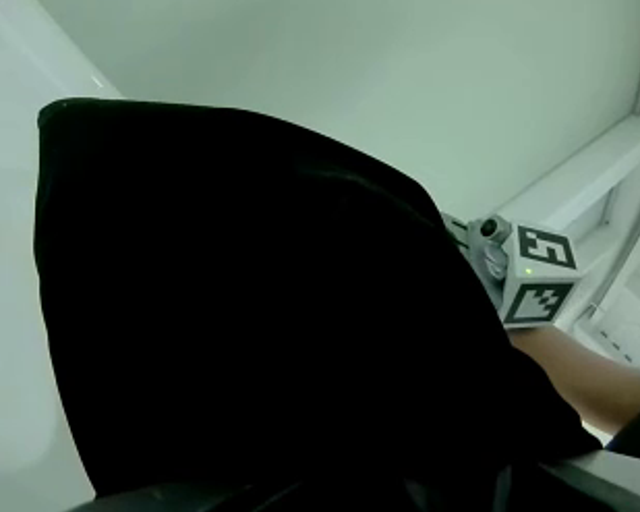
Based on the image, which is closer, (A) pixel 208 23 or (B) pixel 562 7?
(A) pixel 208 23

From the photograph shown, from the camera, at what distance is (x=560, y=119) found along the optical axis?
899 mm

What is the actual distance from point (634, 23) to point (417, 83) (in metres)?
1.03

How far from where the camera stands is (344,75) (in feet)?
2.04

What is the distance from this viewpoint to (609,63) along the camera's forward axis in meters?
0.76

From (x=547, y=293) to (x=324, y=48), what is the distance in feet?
1.97

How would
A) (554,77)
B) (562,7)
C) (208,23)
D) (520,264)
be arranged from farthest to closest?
(554,77)
(562,7)
(208,23)
(520,264)

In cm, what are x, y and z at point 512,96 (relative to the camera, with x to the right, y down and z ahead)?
(54.5, -50.4, 77.4)

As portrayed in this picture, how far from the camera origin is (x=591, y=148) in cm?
104.3

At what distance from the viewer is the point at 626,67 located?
0.80 meters

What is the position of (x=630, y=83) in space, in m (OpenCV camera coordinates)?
(1.304, -0.843, 0.865)

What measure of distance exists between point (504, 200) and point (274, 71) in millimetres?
995

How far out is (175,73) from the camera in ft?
1.71

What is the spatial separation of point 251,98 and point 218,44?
0.12 metres

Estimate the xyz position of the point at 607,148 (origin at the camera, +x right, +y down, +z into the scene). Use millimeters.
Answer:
(1263, -546, 1004)

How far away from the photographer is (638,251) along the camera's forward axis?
162.5 centimetres

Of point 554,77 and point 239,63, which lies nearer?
point 239,63

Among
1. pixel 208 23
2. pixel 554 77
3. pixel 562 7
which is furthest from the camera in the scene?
pixel 554 77

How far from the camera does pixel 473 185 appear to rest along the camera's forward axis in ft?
3.23

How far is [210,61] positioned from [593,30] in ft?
3.72

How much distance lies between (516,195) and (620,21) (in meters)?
0.81

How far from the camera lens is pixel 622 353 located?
2.50 m
